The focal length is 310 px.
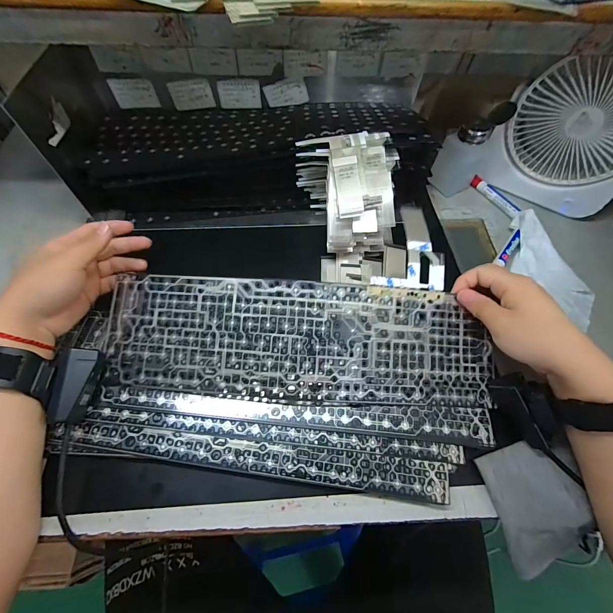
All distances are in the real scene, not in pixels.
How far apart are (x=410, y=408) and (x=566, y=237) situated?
462 mm

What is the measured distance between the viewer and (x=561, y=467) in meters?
0.306

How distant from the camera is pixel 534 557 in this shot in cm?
28.3

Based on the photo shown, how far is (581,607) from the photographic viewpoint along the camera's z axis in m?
0.840

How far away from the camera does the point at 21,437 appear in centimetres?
26.9

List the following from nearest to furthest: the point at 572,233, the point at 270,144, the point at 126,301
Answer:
the point at 126,301
the point at 270,144
the point at 572,233

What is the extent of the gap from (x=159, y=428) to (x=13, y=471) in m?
0.114

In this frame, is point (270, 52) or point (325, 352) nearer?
point (325, 352)

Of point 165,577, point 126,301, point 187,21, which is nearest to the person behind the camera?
point 187,21

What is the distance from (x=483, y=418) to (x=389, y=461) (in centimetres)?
11.0

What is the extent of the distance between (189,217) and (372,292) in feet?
1.014

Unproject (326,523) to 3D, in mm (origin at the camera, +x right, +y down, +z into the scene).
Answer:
(19, 199, 281)

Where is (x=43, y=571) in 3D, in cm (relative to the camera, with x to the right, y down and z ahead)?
(-63.7, 64.1, 74.2)

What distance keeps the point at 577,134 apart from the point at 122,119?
0.633m

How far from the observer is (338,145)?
14.17 inches

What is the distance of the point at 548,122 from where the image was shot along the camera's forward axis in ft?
1.377

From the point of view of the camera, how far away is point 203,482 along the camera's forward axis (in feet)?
0.963

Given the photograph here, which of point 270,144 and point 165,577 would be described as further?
point 165,577

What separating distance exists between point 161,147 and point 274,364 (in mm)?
332

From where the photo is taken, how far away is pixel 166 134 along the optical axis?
17.00 inches

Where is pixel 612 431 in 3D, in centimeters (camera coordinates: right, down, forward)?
(25.2, 10.3, 25.2)

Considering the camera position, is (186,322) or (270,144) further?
(270,144)

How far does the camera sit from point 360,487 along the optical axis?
0.287 m
